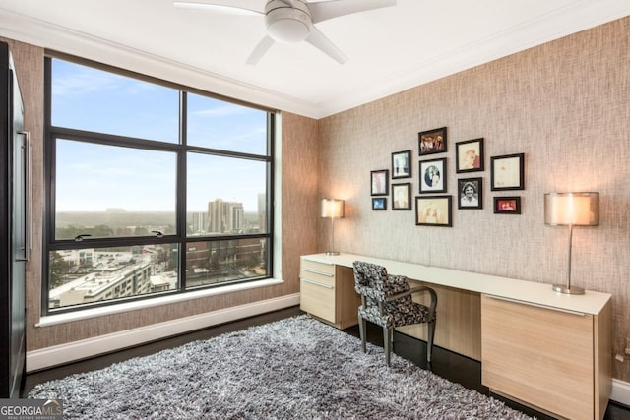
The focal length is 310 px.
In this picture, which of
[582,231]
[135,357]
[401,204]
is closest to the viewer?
[582,231]

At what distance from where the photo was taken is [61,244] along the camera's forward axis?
8.87 feet

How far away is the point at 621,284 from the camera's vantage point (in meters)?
2.07

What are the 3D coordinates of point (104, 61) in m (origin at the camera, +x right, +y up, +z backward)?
(-1.91, 1.35, -2.80)

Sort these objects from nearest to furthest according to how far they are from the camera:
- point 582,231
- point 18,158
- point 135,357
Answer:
point 18,158 → point 582,231 → point 135,357

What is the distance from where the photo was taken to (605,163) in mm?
2133

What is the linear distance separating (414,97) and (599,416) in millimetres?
2861

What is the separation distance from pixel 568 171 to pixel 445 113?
1.15 metres

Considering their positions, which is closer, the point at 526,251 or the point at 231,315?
the point at 526,251

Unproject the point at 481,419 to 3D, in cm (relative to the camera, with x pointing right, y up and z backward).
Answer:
(103, -129, -190)

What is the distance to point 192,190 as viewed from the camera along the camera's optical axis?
352 centimetres

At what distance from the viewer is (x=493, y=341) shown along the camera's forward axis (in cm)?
213

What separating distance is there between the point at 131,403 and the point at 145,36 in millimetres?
2866

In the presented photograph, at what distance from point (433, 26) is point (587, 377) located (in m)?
2.60

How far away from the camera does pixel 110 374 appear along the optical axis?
2406 millimetres

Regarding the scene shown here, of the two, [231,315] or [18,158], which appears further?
[231,315]

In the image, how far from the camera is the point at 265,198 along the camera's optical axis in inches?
166

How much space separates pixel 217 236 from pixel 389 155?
2235 mm

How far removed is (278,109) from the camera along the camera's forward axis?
13.3ft

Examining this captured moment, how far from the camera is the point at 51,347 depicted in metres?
2.55

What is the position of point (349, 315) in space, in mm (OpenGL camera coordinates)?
(387, -1166, -3412)

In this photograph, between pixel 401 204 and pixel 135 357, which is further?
pixel 401 204

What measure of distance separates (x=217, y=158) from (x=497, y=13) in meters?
3.05
